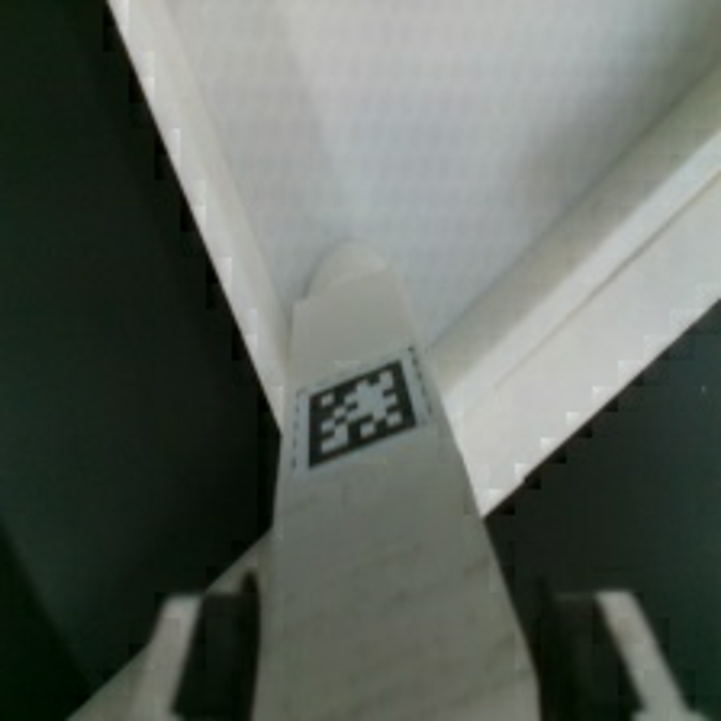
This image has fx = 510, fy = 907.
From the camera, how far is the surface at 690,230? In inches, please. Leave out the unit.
6

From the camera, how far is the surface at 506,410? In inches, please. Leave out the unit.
6

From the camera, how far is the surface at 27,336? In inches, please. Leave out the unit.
7

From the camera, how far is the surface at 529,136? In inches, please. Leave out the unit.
7

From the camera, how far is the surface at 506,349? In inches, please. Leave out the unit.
6

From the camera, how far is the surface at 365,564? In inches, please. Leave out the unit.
3

